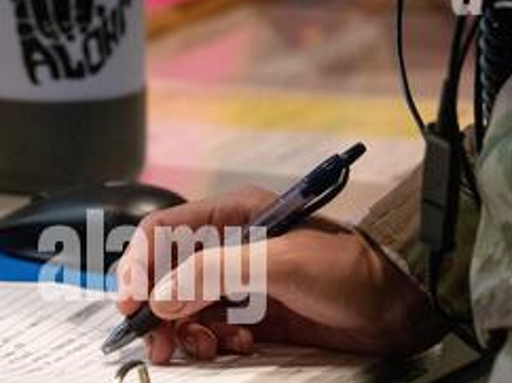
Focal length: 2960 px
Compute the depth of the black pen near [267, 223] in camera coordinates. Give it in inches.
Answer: 53.2 inches
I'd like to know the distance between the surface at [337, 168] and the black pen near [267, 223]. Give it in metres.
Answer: 0.041 metres
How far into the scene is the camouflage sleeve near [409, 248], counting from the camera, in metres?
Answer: 1.341 metres
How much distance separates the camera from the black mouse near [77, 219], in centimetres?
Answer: 150.1 centimetres
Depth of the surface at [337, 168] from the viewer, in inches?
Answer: 52.9 inches
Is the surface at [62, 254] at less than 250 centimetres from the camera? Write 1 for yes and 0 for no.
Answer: 1
